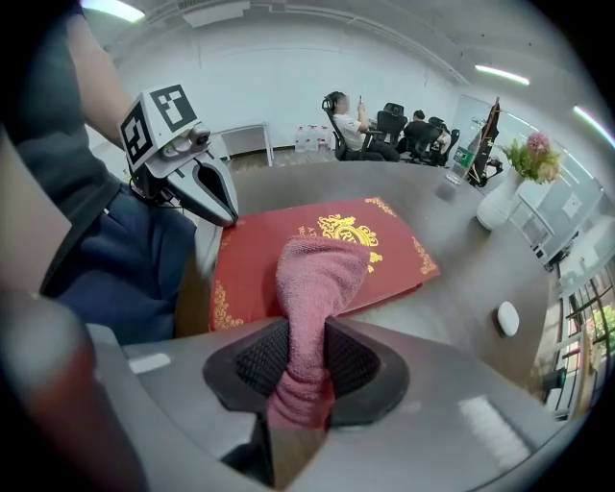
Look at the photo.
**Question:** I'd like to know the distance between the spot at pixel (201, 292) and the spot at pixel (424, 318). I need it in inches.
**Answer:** 12.5

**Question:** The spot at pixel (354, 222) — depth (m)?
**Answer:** 0.203

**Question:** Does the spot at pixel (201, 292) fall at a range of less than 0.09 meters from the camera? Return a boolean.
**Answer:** false

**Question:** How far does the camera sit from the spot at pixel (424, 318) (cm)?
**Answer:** 15.3

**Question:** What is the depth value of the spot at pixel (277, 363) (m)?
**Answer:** 0.079

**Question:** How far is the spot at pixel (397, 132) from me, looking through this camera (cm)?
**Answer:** 190.5

